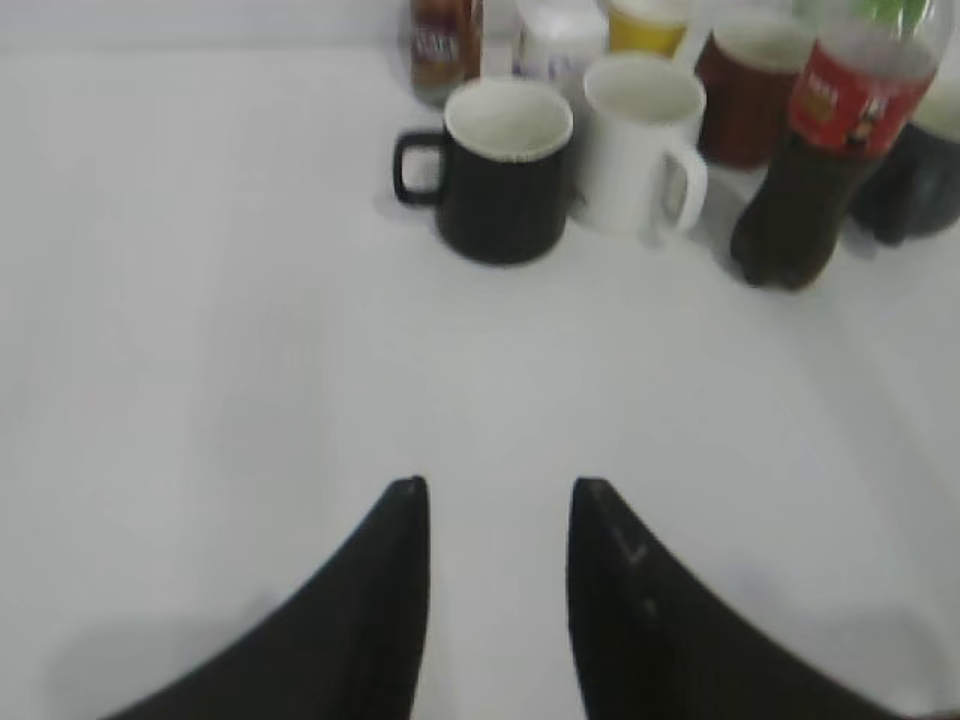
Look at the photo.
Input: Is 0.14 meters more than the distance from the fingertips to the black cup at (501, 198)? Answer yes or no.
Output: No.
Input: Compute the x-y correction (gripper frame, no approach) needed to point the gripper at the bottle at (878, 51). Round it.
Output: Aligning the claw with the bottle at (878, 51) in the tool frame takes 0.19 meters right and 0.07 meters up.
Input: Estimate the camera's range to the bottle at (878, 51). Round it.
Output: About 0.37 meters from the camera.
